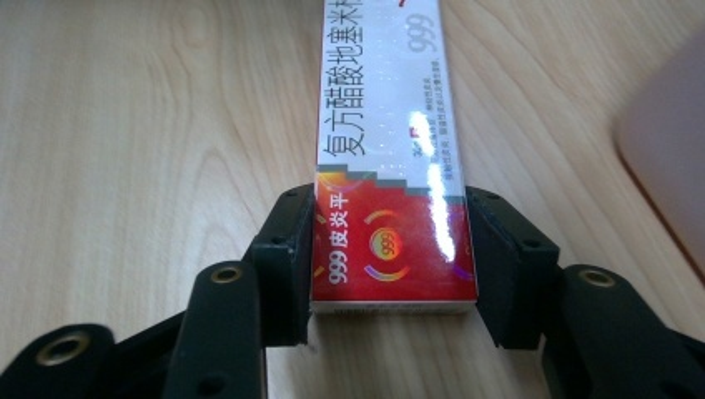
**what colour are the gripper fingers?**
Black

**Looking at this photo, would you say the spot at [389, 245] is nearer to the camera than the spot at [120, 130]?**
yes

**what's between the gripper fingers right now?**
A shiny 999-branded medicine box is between the fingers.

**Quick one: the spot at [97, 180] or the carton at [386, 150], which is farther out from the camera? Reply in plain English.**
The spot at [97, 180] is further away.

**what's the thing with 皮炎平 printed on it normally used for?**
It's a skin medication, normally used to treat dermatitis and itching.

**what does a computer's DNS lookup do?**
It translates a domain name into an IP address.

